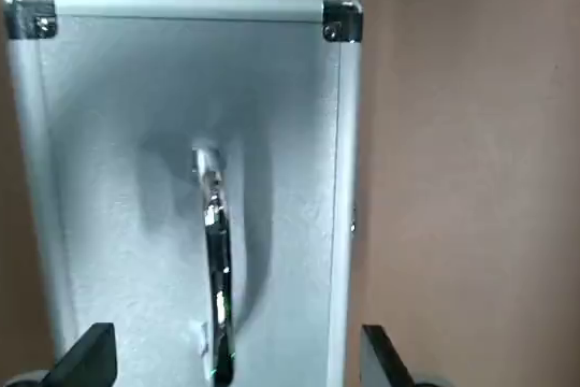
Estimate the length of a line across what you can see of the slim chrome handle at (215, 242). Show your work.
True span ≈ 10.8 cm
Edge pixels: (208, 148), (226, 386)
Apparent span = √((226 - 208)² + (386 - 148)²) = 239 px
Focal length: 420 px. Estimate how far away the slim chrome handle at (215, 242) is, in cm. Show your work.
Depth = focal length · true span / apparent span = 420 · 10.8 / 239 = 19.0 cm
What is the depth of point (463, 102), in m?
0.387
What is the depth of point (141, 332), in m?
0.209
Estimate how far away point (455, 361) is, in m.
0.466
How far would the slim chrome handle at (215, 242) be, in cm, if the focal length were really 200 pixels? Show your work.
Depth = focal length · true span / apparent span = 200 · 10.8 / 239 = 9.0 cm
